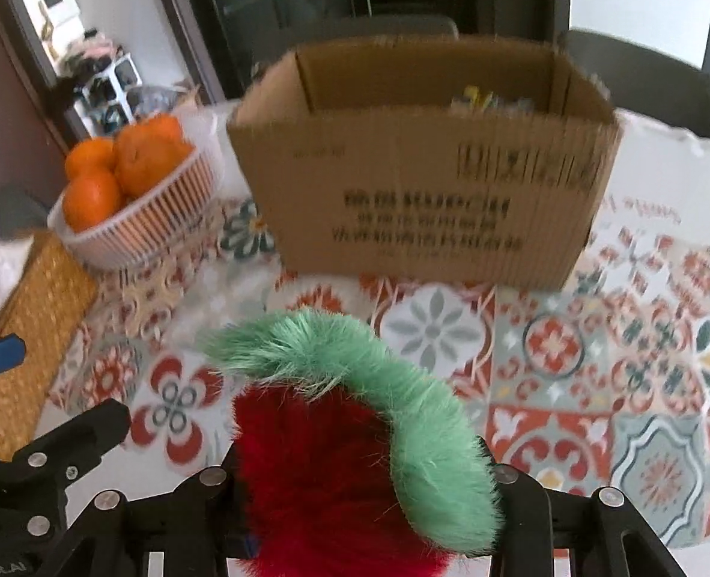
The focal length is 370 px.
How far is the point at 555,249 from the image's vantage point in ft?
0.749

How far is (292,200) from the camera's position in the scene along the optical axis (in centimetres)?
24.4

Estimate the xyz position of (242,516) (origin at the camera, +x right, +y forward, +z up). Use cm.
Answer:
(-2.6, 7.1, -5.2)

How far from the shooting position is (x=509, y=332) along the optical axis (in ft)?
0.839

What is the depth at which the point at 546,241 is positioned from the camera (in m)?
0.225

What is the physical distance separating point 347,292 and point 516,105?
0.193 m

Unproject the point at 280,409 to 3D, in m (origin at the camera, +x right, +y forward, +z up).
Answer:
(-0.018, 0.083, -0.028)

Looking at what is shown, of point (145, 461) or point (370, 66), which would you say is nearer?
point (145, 461)

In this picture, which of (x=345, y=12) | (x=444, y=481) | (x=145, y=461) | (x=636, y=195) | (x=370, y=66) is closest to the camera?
(x=444, y=481)

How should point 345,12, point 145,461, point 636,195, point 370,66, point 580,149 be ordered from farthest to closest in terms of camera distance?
point 345,12, point 636,195, point 370,66, point 145,461, point 580,149

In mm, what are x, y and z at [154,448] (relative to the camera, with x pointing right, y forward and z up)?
(-160, 242, -124)

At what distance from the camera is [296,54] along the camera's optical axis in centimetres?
28.2

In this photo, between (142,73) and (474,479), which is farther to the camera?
(142,73)

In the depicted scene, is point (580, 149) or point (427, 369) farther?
point (427, 369)

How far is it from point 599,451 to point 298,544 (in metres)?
0.221

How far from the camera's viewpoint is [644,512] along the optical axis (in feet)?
0.504

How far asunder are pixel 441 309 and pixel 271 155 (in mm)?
165

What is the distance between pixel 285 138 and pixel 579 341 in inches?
9.71

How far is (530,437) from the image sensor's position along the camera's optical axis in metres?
0.207

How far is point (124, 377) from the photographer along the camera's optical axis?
0.942 feet

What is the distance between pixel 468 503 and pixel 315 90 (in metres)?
0.345

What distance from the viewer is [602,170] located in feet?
0.551

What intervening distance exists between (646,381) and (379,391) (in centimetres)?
25.3
